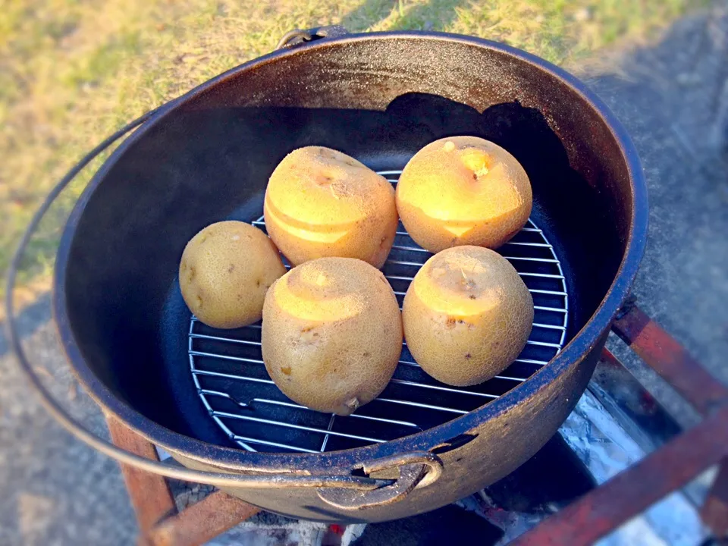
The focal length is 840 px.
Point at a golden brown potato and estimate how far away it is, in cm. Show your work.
Location: (332, 334)
Edge pixels: (329, 411), (334, 258)
Span in pixels = √((334 - 329)² + (411 - 258)²) = 153 px
True span ≈ 8.0 cm
Distance from the camera = focal length · true span / span in pixels = 840 · 8.0 / 153 = 43.9 cm
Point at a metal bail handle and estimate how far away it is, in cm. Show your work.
Location: (214, 478)
Edge pixels: (20, 240), (373, 505)
Span in pixels = √((373 - 20)² + (505 - 240)²) = 441 px
True span ≈ 20.1 cm
Distance from the camera = focal length · true span / span in pixels = 840 · 20.1 / 441 = 38.3 cm
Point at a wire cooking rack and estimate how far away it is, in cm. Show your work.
Location: (407, 389)
Edge pixels: (210, 413), (568, 304)
Span in pixels = √((568 - 210)² + (413 - 304)²) = 374 px
True span ≈ 22.3 cm
Distance from the camera = focal length · true span / span in pixels = 840 · 22.3 / 374 = 50.1 cm
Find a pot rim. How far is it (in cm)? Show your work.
Location: (393, 445)
Edge pixels: (80, 377), (644, 204)
Span in pixels = √((644 - 80)² + (377 - 204)²) = 590 px
True span ≈ 28.0 cm
Distance from the camera = focal length · true span / span in pixels = 840 · 28.0 / 590 = 39.9 cm
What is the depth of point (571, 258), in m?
0.532
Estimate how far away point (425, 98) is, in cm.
56.9
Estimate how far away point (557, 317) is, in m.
0.510
